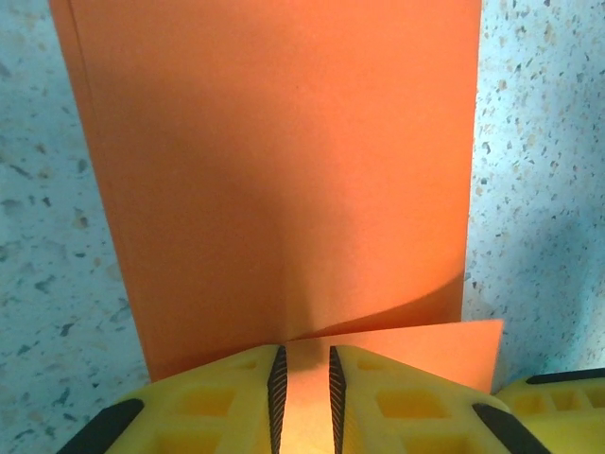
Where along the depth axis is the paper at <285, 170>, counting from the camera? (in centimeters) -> 8.4 cm
